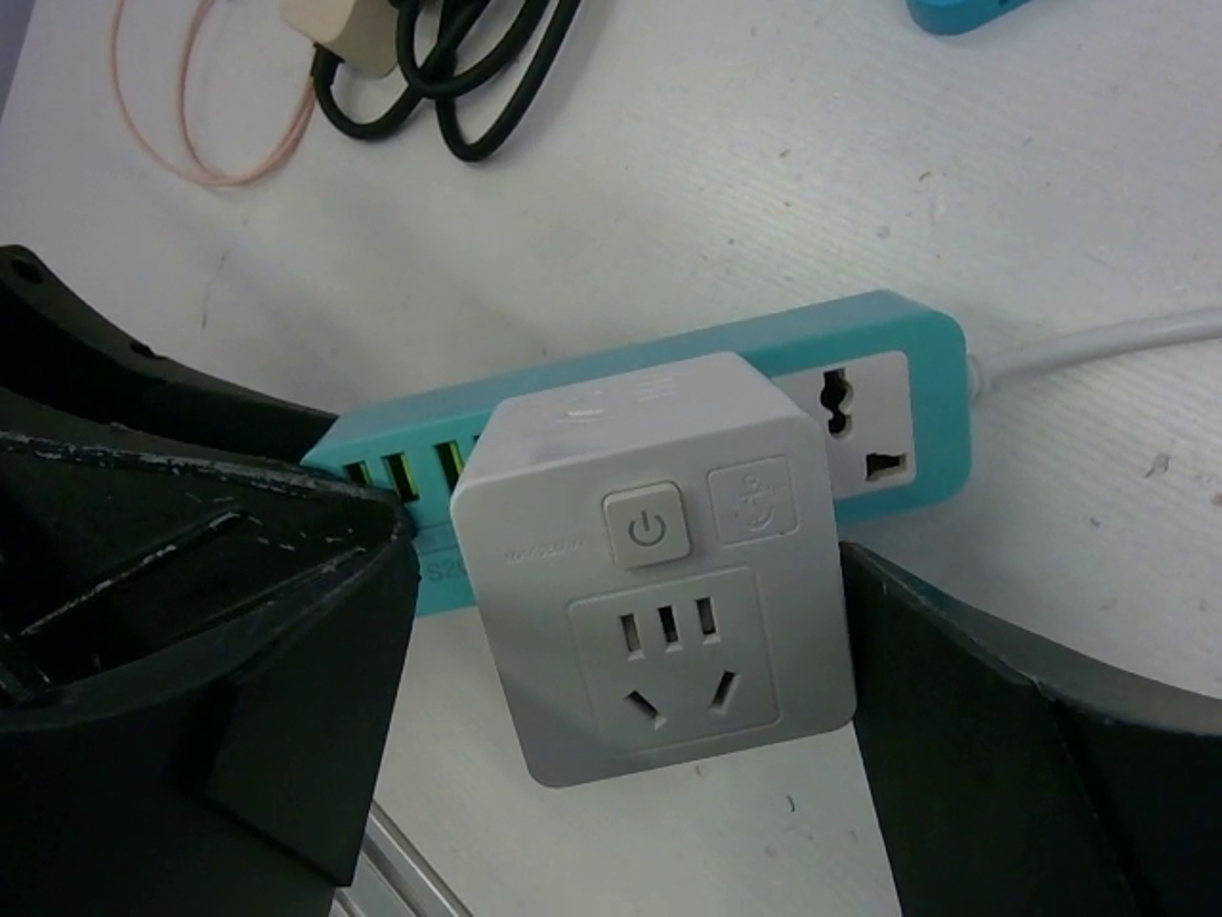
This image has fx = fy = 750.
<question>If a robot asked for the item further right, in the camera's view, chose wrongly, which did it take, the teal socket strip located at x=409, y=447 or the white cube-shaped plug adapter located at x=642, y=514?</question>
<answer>the teal socket strip</answer>
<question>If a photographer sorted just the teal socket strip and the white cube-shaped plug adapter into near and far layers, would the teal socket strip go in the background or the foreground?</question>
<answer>the background</answer>
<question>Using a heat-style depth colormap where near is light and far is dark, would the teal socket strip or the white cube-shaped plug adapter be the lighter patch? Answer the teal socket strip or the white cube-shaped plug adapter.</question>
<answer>the white cube-shaped plug adapter</answer>
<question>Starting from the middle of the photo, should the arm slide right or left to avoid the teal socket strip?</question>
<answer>right</answer>
